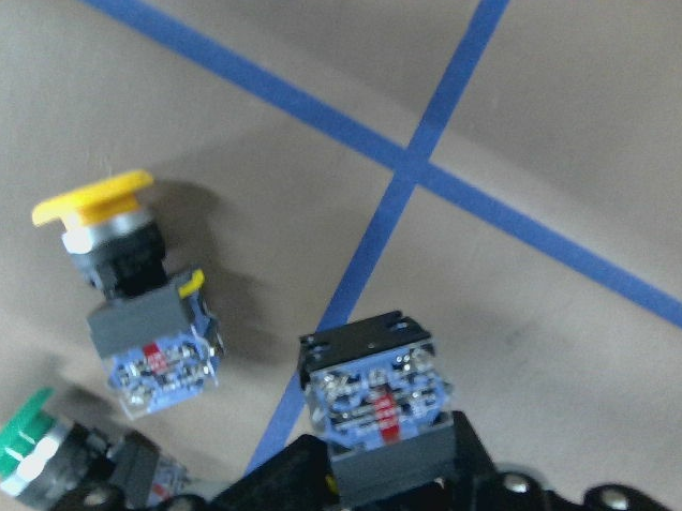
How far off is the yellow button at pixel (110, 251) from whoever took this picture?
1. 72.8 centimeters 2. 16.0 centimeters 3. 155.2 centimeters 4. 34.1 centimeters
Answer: 2
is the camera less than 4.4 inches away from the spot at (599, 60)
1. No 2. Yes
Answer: 1
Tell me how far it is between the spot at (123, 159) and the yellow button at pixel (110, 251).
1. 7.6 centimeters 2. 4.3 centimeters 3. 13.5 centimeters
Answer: 2
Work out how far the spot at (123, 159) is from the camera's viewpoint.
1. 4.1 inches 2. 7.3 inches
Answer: 2
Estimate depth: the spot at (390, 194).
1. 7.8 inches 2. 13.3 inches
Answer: 1
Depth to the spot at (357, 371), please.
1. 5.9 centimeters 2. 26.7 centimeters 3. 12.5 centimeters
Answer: 3
